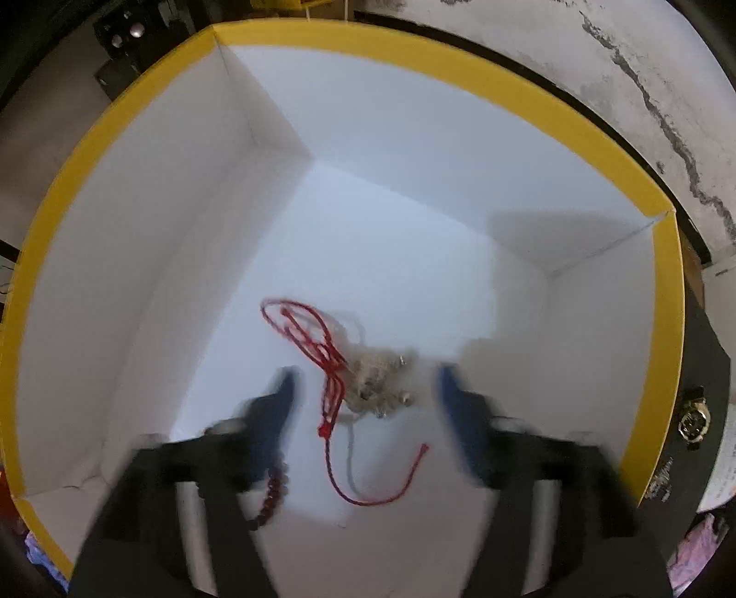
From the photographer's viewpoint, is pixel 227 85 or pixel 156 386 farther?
pixel 156 386

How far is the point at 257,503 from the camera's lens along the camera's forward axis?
127mm

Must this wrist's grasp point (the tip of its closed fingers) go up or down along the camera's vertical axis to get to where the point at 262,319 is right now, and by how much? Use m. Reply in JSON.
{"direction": "up", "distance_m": 0.027}

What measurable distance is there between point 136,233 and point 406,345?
16.8 cm

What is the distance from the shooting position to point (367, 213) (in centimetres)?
16.7

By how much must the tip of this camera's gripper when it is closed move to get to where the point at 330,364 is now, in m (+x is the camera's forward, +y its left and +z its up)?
(0.014, 0.021, 0.004)

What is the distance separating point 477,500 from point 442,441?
51 mm

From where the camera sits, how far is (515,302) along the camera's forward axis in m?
0.159

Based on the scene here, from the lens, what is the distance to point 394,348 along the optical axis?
0.151m

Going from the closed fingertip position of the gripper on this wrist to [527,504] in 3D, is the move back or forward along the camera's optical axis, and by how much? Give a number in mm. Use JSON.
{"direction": "back", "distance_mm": 84}

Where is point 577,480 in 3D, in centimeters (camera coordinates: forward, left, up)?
(4.8, -5.6, -4.8)

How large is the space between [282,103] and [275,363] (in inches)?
5.88

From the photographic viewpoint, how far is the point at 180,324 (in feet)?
0.483

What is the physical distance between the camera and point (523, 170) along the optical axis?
10.3cm

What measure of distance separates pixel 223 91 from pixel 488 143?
0.490ft

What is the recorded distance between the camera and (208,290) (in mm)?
153

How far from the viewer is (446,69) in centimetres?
7.6

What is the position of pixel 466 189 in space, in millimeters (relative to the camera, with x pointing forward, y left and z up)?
(137, -52, 60)

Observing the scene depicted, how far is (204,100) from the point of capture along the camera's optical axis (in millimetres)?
107

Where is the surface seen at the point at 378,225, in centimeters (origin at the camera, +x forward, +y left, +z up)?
(16.6, -0.5, 4.6)

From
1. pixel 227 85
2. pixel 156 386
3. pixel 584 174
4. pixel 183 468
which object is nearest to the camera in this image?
pixel 183 468

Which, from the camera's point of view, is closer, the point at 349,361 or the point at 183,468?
the point at 183,468

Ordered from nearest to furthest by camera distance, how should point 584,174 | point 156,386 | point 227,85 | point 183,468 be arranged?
point 183,468 → point 584,174 → point 227,85 → point 156,386

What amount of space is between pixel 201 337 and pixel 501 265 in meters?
0.190

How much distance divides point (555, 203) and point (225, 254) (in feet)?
0.613

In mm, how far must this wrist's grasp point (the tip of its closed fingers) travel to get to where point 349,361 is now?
22
